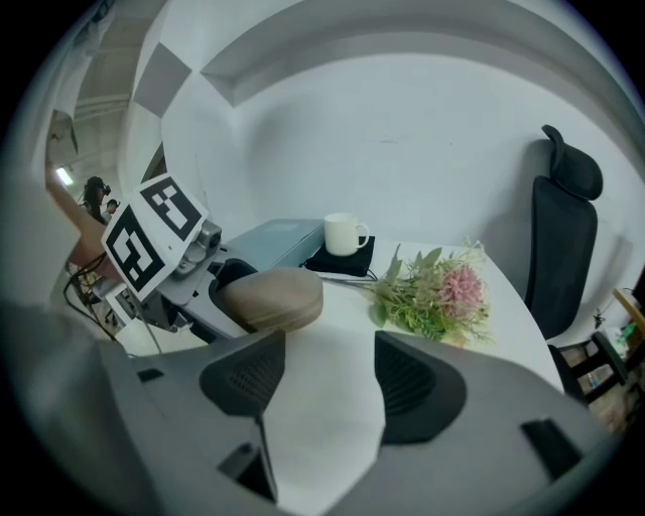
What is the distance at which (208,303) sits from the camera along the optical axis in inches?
4.45

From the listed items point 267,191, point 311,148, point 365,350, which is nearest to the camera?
point 365,350

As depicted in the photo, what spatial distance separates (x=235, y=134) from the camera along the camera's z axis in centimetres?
47.9

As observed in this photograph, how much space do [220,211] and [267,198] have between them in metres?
0.19

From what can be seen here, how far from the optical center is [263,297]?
5.58 inches

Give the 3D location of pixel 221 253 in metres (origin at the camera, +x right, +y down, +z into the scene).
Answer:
(-0.130, -0.002, 0.166)

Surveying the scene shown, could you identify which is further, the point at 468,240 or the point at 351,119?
the point at 468,240

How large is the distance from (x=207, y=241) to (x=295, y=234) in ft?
0.86

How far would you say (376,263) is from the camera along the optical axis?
340 mm

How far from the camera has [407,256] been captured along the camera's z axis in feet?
1.17

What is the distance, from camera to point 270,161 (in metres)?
0.50

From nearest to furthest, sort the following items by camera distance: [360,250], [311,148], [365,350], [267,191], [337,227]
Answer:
[365,350]
[337,227]
[360,250]
[311,148]
[267,191]

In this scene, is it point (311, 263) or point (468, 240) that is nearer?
point (311, 263)

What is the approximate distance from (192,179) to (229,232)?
0.798 feet

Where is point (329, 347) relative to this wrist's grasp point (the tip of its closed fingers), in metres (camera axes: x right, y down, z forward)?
(0.010, 0.066, 0.072)

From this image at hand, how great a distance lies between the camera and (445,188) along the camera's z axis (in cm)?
35.4

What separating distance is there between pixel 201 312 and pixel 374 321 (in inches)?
8.21

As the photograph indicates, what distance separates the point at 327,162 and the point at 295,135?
0.491 ft

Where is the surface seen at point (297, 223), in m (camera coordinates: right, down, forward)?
(-0.091, -0.102, 0.477)

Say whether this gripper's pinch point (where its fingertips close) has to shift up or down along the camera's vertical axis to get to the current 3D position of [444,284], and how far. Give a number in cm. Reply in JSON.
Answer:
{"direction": "up", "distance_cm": 2.0}

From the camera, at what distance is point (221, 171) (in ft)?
1.55

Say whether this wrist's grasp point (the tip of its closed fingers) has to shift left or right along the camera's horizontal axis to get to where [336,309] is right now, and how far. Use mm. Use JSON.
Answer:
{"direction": "right", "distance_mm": 23}

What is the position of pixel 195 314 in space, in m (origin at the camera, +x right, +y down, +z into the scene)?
(-0.108, 0.050, 0.098)

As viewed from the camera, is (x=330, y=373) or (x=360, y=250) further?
(x=360, y=250)

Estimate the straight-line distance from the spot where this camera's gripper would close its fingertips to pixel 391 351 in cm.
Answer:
5.5

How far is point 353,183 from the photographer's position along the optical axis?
44.5 centimetres

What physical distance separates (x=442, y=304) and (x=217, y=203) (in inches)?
27.08
